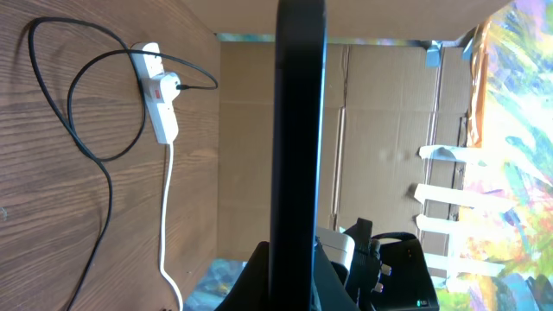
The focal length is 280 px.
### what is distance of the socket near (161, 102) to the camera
~54 centimeters.

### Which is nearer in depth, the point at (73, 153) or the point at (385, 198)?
The point at (73, 153).

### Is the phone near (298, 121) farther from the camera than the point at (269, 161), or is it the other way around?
The point at (269, 161).

